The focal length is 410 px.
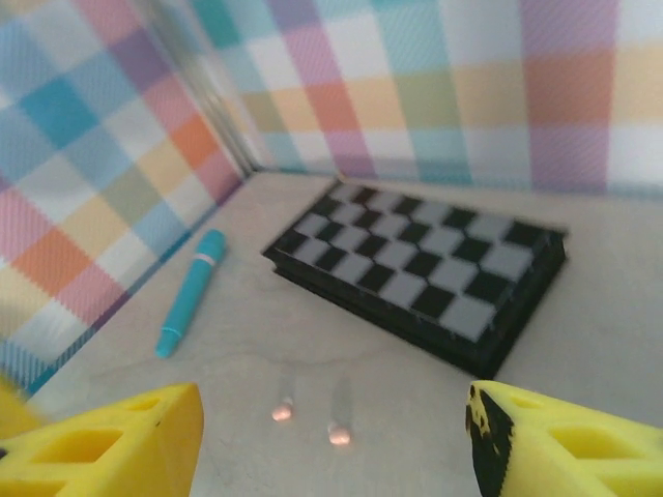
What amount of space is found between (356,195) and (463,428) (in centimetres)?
35.9

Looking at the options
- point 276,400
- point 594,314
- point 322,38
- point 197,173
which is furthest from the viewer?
point 197,173

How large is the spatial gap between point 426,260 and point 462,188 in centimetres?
19.2

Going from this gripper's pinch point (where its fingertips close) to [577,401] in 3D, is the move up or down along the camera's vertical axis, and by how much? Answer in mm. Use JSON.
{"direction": "down", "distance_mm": 94}

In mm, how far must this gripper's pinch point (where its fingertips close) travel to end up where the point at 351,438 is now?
341

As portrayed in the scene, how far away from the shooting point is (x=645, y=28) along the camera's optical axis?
1.256ft

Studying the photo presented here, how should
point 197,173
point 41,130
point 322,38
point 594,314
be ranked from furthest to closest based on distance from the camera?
point 197,173 → point 41,130 → point 322,38 → point 594,314

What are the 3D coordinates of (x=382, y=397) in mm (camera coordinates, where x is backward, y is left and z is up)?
(-416, -58, -151)

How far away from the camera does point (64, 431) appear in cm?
6.9

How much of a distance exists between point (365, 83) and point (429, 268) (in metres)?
0.32

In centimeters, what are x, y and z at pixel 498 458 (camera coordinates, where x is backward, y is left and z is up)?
(-7.6, -3.3, -3.9)

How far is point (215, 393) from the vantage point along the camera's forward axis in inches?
19.80

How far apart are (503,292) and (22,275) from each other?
0.71m

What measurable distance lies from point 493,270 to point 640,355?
0.14 metres

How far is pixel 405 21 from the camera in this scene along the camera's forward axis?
0.51 meters

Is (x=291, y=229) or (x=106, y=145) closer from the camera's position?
(x=291, y=229)

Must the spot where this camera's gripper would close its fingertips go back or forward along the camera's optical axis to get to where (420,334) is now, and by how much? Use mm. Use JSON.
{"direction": "forward", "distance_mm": 316}

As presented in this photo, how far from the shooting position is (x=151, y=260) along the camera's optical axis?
0.82 meters

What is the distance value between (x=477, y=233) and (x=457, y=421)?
20.8 centimetres

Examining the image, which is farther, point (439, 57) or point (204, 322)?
point (204, 322)

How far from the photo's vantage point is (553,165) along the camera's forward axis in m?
0.53

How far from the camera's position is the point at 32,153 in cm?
63.7

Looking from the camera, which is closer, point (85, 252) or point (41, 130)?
point (41, 130)

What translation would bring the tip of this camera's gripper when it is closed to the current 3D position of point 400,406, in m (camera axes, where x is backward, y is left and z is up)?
(-0.309, -0.072, -0.120)

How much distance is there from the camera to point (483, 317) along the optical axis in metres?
0.39

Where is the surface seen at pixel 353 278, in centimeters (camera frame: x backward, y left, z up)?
(-49.4, -3.3, -3.4)

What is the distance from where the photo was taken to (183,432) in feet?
0.27
